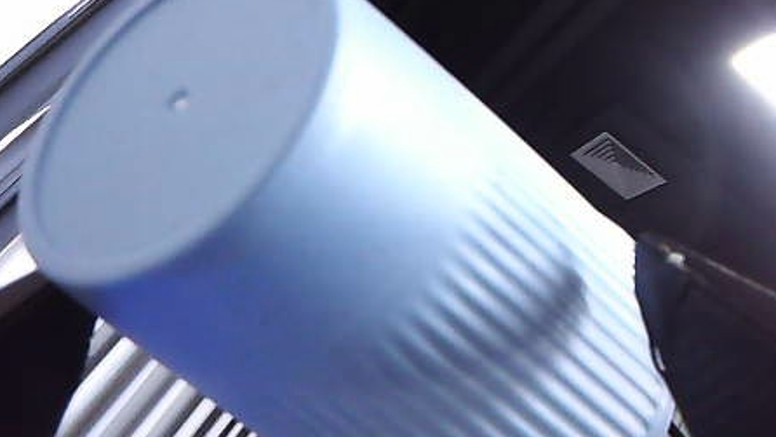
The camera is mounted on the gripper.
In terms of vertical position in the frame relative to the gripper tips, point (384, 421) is further down.
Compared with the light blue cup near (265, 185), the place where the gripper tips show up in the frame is lower.
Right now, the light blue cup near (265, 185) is 1.7 inches from the gripper tips.
